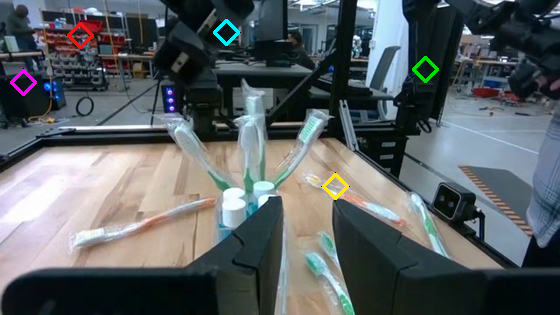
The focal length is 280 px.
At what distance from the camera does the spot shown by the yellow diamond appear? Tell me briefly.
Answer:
Depth: 53.4 cm.
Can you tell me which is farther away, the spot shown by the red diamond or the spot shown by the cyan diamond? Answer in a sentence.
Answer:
The spot shown by the red diamond is further.
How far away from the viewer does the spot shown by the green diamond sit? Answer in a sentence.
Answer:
It's about 78.0 cm away.
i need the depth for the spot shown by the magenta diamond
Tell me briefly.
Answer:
About 322.7 cm from the camera.
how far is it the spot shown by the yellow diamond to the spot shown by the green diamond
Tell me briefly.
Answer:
Somewhere around 49.0 cm.
